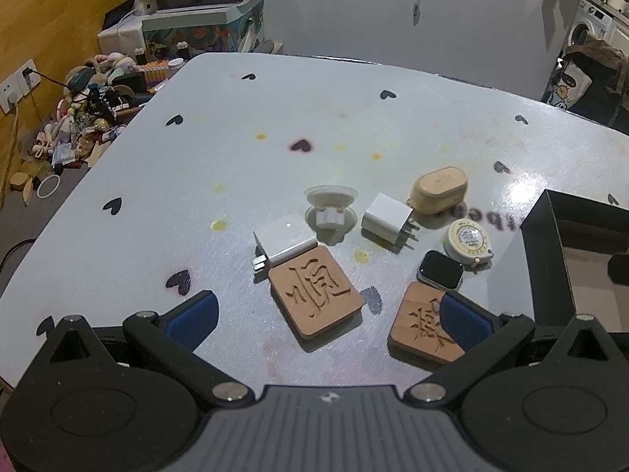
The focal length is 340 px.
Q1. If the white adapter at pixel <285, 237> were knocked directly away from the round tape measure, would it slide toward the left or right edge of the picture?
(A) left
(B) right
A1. A

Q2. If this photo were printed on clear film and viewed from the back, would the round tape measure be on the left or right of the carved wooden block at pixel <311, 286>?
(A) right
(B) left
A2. B

